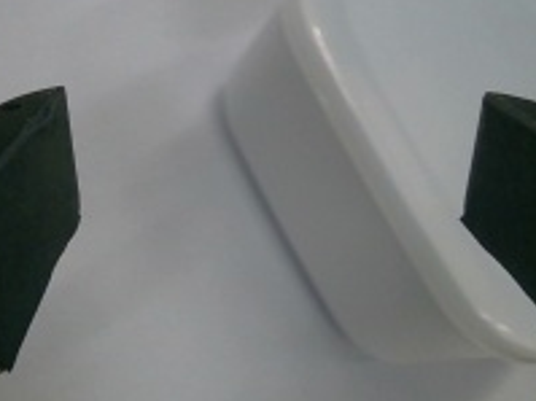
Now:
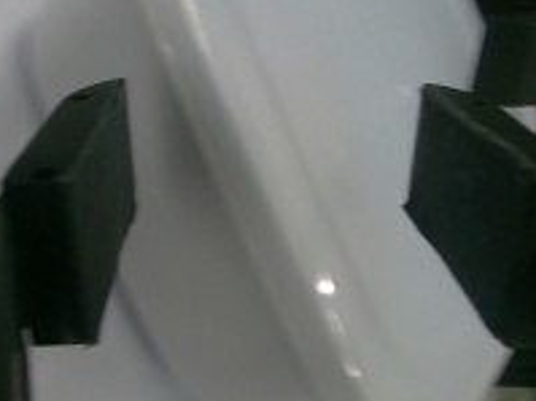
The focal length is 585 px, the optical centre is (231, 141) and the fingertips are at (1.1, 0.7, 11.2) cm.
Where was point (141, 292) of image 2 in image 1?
[315, 267]
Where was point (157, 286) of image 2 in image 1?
[326, 264]
